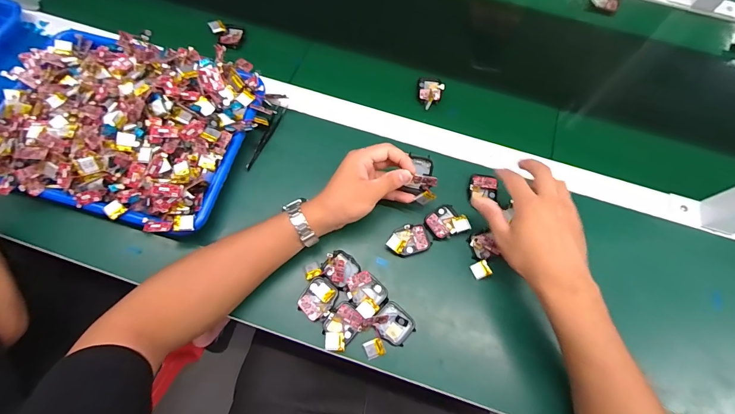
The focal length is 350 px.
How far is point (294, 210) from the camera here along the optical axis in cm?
40.0

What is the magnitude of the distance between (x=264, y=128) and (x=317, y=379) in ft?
1.336

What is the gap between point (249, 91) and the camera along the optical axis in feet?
1.577

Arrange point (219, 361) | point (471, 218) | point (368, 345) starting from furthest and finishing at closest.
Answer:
point (219, 361) > point (471, 218) > point (368, 345)

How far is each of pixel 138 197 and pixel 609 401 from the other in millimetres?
537

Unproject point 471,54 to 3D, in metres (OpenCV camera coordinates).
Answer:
(0.317, -0.466, 1.068)

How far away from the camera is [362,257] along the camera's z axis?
0.440 m

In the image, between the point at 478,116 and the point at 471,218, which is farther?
the point at 478,116

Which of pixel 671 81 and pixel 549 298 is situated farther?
pixel 671 81

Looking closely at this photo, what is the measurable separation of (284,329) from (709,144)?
0.863 meters

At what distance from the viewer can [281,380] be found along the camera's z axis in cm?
56.3

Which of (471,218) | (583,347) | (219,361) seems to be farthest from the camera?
(219,361)

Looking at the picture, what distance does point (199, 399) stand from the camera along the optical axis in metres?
0.988

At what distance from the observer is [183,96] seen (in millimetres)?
434

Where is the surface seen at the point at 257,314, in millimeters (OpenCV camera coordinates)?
(-129, 126, 408)

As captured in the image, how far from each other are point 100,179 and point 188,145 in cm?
10.9

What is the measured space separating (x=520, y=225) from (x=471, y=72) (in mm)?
874

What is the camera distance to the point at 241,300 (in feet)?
1.305

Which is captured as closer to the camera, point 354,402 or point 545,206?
point 545,206

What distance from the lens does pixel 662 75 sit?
28.70 inches

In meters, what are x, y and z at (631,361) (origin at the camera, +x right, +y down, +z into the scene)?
(0.239, 0.141, 0.317)

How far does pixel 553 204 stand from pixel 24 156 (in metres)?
0.607

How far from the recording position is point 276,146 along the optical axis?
19.69 inches
